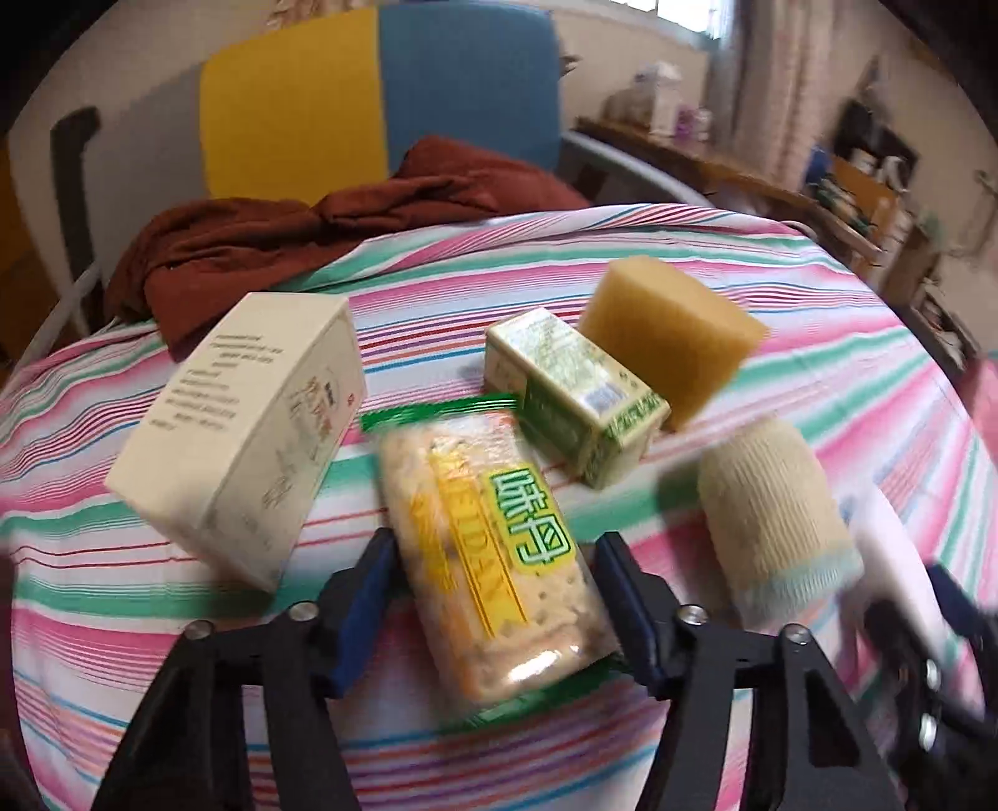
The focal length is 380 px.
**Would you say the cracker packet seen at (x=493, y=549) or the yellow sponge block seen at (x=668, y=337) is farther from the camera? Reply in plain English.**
Of the cracker packet seen at (x=493, y=549) and the yellow sponge block seen at (x=668, y=337), the more remote from the camera is the yellow sponge block.

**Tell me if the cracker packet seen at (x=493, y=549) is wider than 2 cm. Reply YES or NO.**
YES

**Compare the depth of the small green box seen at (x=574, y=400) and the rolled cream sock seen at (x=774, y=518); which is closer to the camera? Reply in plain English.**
Looking at the small green box seen at (x=574, y=400) and the rolled cream sock seen at (x=774, y=518), the camera sits closer to the rolled cream sock.

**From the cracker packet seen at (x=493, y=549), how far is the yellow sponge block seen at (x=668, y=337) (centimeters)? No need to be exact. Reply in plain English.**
The actual distance between the cracker packet seen at (x=493, y=549) and the yellow sponge block seen at (x=668, y=337) is close to 10 cm.

